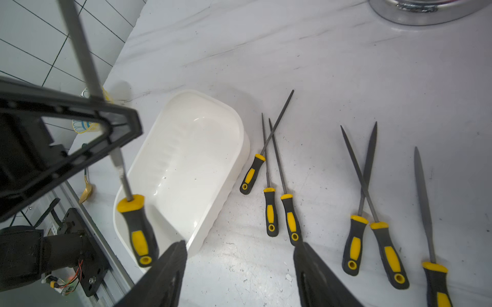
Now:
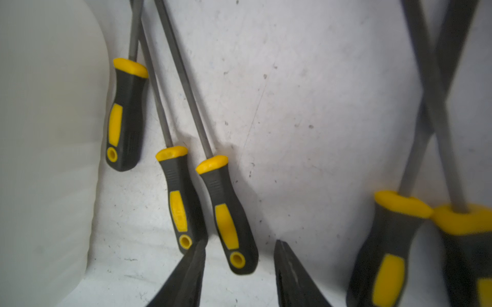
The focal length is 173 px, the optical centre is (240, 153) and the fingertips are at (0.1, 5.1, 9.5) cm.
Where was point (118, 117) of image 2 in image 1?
[252, 173]
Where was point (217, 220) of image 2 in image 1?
[288, 218]
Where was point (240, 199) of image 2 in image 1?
[296, 214]
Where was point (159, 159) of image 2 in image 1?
[264, 191]
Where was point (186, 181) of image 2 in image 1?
[273, 202]
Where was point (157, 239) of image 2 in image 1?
[249, 232]
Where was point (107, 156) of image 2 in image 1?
[241, 187]
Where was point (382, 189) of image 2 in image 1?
[353, 215]
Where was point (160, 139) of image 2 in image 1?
[262, 184]
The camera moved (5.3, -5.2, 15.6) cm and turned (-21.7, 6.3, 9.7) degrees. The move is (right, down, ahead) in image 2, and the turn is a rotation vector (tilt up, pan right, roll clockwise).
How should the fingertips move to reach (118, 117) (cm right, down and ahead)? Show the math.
Match in image 1: (252, 173)
Lens distortion: small
Corrected for the turn = (252, 173) rotated by (21.7, -6.3, -9.7) degrees = (230, 106)
Shift in x = 230 - 118 = 112 px
Pixels from centre = 230 - 240 = -10 px
Depth = (focal length × move right - pixels from centre × move ahead) / shift = (173 × 5.3 - (-10) × 15.6) / 112 = (916.9 - (-156)) / 112 = 1072.9 / 112 = 9.6 cm
Right of the camera = (x - centre x) × depth / focal length = (118 - 240) × 9.6 / 173 = -6.8 cm
Down from the camera = (y - centre y) × depth / focal length = (117 - 153) × 9.6 / 173 = -2.0 cm
From the fingertips = (right, down, depth) - fingertips = (-6.8, -2.0, 9.6) - (0.1, 5.1, 9.5) = (-6.9, -7.1, 0.1) cm
Between the fingers? no
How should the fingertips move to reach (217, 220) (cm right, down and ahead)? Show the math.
Match in image 1: (288, 218)
Lens distortion: small
Corrected for the turn = (288, 218) rotated by (21.7, -6.3, -9.7) degrees = (270, 143)
Shift in y = 143 - 220 = -77 px
Pixels from centre = 143 - 153 = -10 px
Depth = (focal length × move down - pixels from centre × move ahead) / shift = (173 × (-5.2) - (-10) × 15.6) / (-77) = (-899.6 - (-156)) / (-77) = -743.6 / (-77) = 9.7 cm
Right of the camera ≈ -1.3 cm
Down from the camera ≈ 3.5 cm
From the fingertips = (right, down, depth) - fingertips = (-1.3, 3.5, 9.7) - (0.1, 5.1, 9.5) = (-1.4, -1.6, 0.2) cm
Between the fingers? maybe
